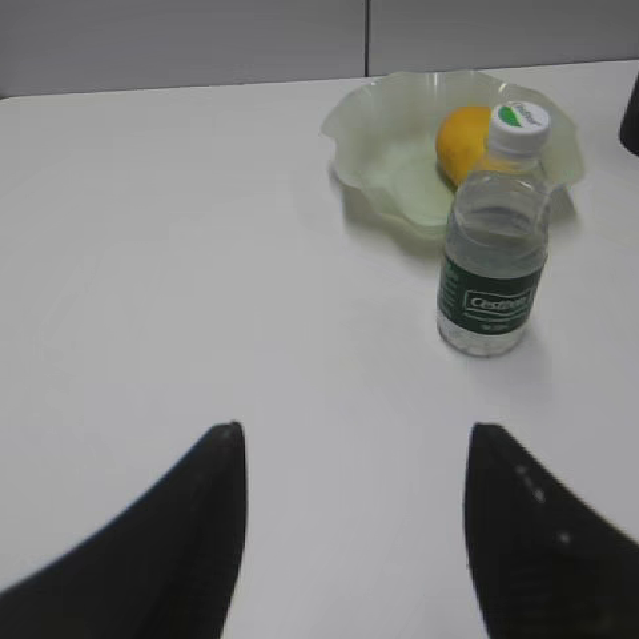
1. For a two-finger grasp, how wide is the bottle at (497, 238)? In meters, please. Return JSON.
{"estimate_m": 0.057}
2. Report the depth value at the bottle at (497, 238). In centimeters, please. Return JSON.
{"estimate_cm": 37.1}
